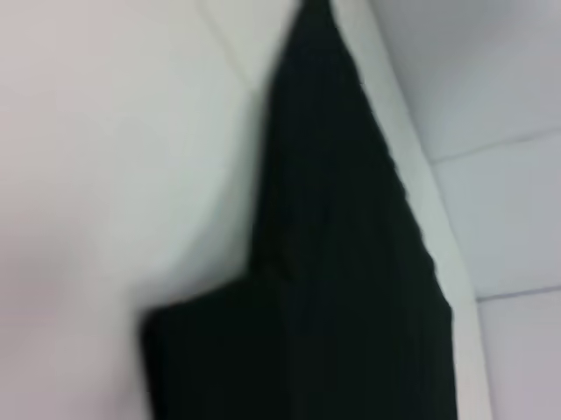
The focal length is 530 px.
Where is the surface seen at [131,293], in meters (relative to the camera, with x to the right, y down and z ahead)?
(-0.051, 0.029, 0.192)

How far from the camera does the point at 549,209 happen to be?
1010 millimetres

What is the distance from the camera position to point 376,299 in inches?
18.13

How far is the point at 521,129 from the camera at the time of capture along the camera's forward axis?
928 millimetres

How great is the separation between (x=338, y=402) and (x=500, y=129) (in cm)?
74.5

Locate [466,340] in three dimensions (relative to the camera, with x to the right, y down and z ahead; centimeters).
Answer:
(32.7, 21.7, 91.7)

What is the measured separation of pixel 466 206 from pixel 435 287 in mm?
384

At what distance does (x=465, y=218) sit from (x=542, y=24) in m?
0.392

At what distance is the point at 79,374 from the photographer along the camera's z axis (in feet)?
0.533

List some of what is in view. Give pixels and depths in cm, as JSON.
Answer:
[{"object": "shirt", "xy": [333, 263], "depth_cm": 38.1}]

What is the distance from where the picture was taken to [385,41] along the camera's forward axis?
86.6 centimetres

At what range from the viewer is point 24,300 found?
15.1 cm

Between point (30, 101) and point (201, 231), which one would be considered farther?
point (201, 231)

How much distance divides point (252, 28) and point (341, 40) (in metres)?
0.223

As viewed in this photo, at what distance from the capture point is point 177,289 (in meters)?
0.218

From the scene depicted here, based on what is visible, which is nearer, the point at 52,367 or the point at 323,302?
the point at 52,367

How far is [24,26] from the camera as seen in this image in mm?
176

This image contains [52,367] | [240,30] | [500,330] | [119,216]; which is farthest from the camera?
[500,330]
